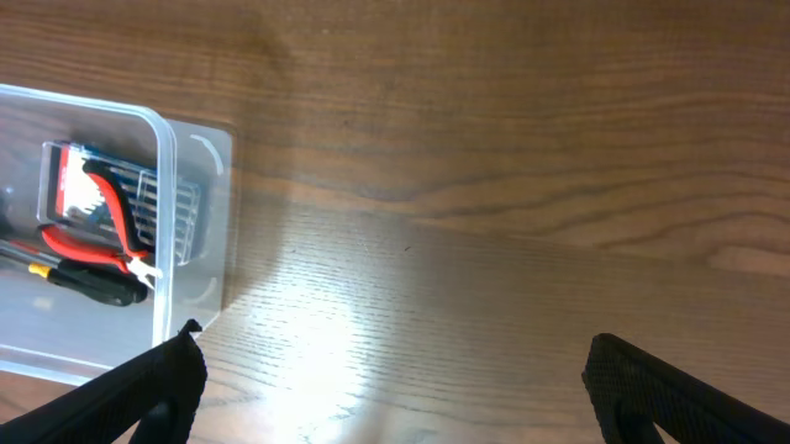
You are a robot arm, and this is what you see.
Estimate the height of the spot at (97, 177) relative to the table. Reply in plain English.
It's 2.9 centimeters up.
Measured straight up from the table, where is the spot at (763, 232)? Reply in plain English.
Its height is 0.0 centimeters.
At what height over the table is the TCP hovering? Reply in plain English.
The tips are 22.4 centimeters up.
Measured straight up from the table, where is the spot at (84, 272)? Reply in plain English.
Its height is 2.8 centimeters.
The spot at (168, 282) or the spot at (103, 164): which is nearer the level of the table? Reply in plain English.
It's the spot at (103, 164).
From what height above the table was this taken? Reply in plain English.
The camera is at 31.0 centimeters.
